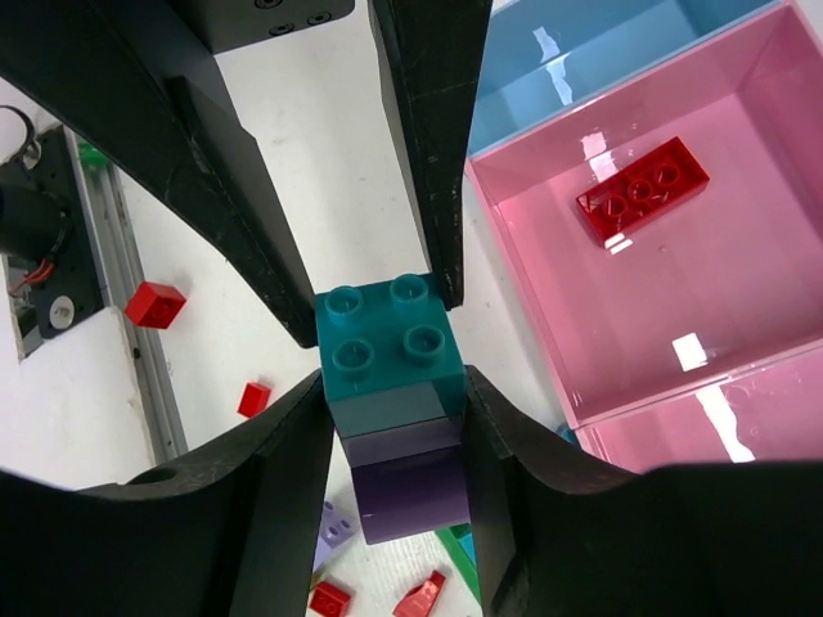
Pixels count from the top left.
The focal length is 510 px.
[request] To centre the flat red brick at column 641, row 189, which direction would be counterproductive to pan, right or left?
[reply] Left
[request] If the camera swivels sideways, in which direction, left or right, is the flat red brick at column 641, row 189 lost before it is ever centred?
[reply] Left
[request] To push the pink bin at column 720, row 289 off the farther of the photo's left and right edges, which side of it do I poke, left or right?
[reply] Right
